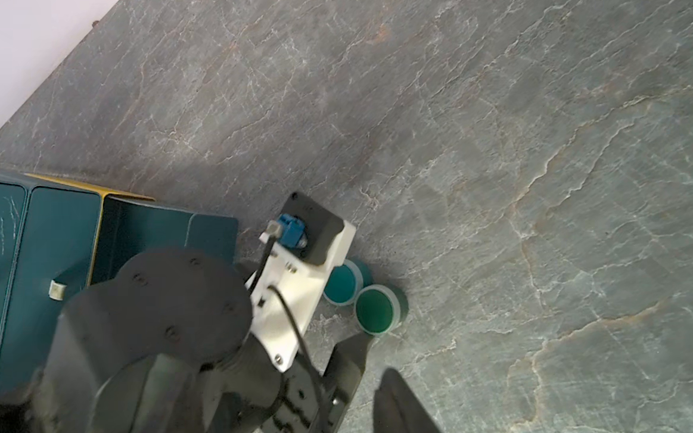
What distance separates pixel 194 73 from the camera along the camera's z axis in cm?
46.2

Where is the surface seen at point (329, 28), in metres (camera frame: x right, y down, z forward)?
(-0.018, -0.177, 0.390)

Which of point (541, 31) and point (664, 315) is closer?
point (664, 315)

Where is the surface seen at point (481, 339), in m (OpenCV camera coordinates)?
(0.095, 0.081, 0.326)

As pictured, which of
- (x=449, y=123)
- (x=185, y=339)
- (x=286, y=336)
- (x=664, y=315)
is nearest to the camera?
(x=185, y=339)

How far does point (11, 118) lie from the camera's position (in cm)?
65.1

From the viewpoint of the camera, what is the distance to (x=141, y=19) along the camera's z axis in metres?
0.512

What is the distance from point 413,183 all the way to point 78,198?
12.84 inches

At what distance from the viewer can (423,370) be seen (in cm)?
34.1

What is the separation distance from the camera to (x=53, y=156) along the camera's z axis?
58.1 centimetres

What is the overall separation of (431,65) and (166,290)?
282mm

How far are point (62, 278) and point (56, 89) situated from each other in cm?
40.2

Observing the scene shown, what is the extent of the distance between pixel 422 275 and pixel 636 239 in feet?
0.447

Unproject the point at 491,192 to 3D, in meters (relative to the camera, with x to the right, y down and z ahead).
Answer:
(0.107, -0.019, 0.326)

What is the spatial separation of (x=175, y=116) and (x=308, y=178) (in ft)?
0.695

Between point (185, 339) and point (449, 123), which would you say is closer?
point (185, 339)

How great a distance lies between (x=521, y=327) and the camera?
0.316 metres

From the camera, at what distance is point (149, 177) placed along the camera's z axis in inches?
18.95

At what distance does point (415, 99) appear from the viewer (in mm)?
353

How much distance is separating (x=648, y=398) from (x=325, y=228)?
0.219 m

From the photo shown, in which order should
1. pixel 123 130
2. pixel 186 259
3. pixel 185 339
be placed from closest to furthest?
pixel 185 339
pixel 186 259
pixel 123 130

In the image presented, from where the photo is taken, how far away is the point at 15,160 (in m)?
0.632

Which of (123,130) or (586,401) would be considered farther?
(123,130)
